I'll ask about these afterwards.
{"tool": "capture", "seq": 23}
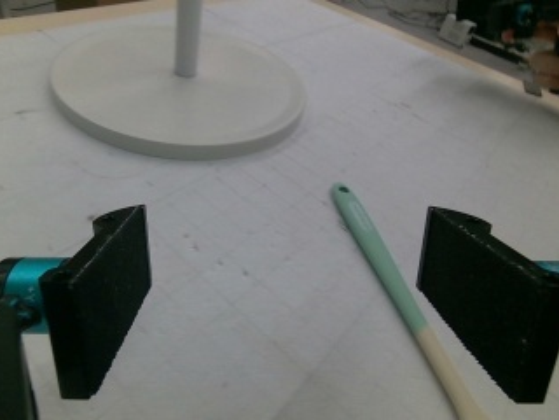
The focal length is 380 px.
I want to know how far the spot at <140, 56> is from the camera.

12.5 in.

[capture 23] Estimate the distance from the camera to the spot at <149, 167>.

9.4 in.

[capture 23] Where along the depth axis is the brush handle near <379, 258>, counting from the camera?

8.6 in.

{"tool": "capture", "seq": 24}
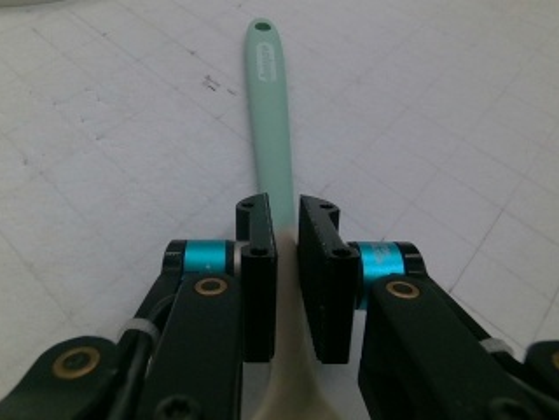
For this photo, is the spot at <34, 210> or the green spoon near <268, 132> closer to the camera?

The spot at <34, 210>.

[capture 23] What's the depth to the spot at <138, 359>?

6.0 in.

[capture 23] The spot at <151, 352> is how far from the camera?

6.1 in.

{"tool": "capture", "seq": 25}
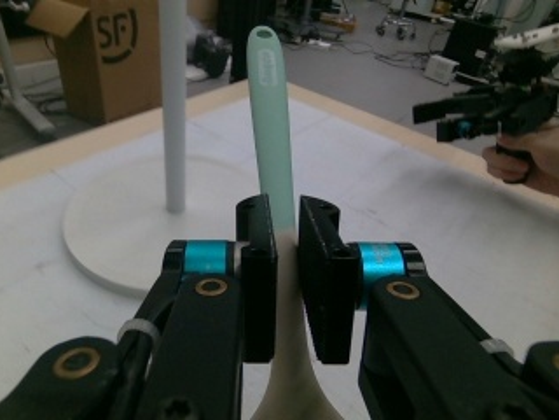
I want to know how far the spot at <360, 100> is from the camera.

94.8 in.

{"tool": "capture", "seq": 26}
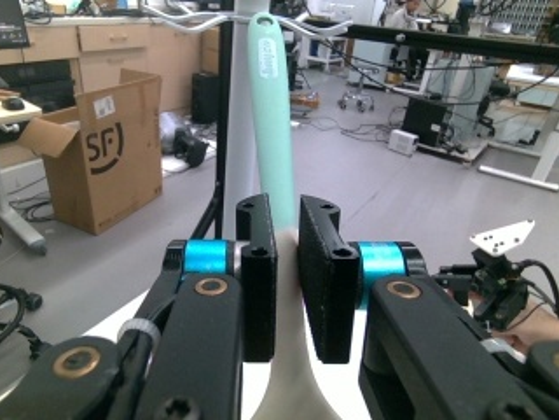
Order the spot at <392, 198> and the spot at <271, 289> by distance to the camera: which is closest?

The spot at <271, 289>.

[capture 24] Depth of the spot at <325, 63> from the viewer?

6.5 in.

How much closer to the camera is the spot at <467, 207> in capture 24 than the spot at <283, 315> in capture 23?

2.0 in.

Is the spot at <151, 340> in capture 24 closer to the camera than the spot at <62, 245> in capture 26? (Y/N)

Y.

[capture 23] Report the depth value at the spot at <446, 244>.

3.8 in.

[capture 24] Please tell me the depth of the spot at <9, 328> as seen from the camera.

3.6 in.

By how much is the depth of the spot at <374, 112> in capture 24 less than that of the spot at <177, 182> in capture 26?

83.6 in.

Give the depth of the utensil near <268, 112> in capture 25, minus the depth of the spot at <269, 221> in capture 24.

1.8 in.

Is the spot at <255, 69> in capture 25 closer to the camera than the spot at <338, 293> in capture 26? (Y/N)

N.

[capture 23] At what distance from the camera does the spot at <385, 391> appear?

6.6 in.

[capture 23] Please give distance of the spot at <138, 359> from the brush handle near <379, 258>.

5.3 in.

